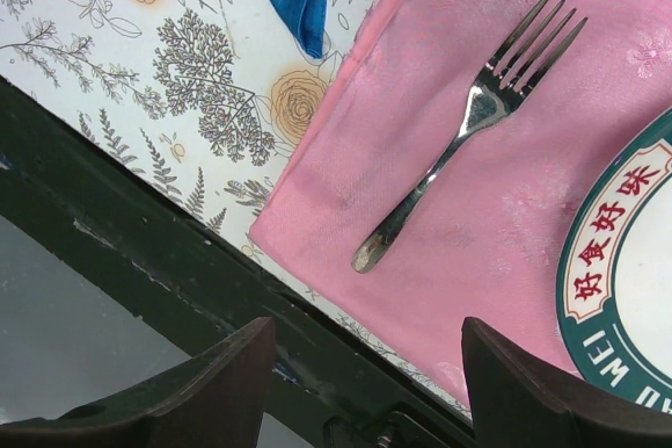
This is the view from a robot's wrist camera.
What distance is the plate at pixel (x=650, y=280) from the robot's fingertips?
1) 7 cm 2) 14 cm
2

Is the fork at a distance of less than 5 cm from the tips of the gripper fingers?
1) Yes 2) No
2

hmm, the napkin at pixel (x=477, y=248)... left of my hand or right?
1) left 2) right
2

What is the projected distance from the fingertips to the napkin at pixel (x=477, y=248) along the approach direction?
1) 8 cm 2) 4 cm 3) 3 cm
1

